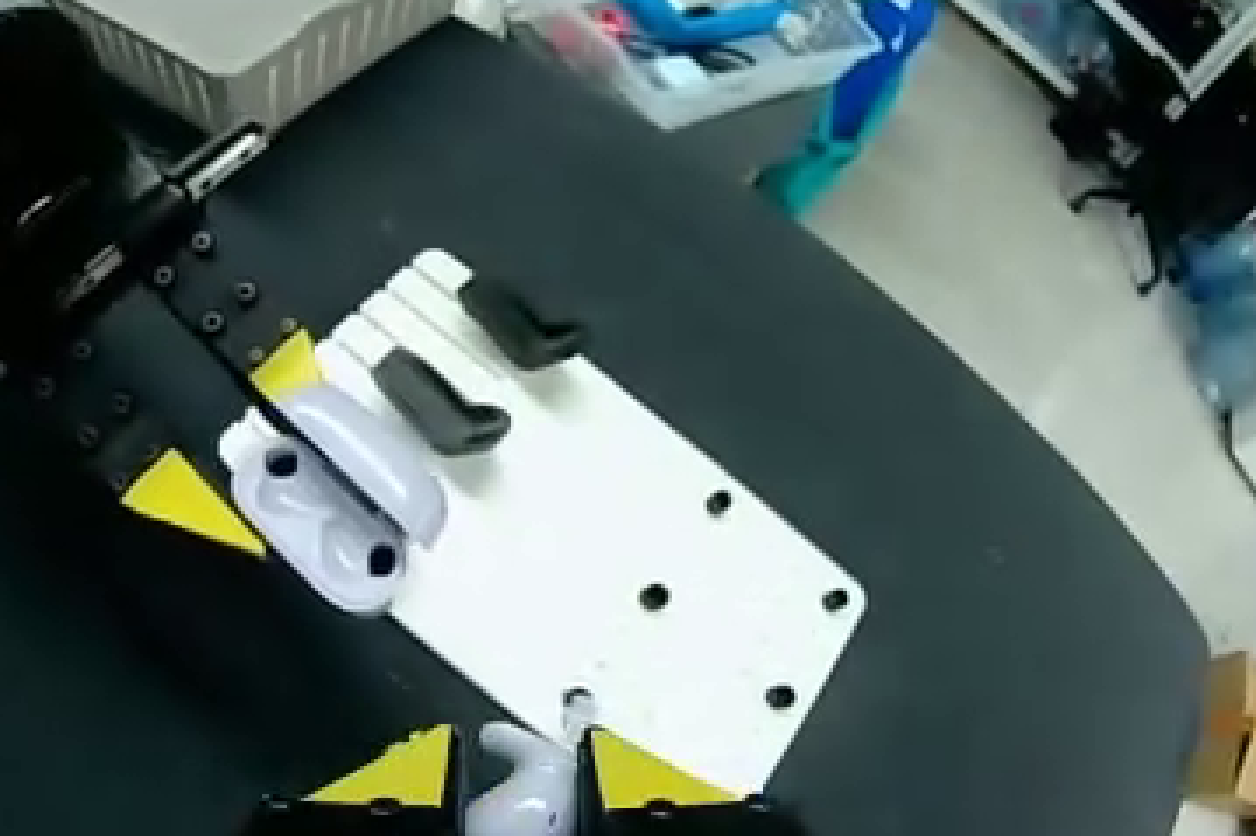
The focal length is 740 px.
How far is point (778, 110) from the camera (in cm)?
73.1
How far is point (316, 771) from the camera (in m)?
0.290
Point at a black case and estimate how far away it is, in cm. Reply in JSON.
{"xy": [432, 404], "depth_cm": 32.0}
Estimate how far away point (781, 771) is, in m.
0.324
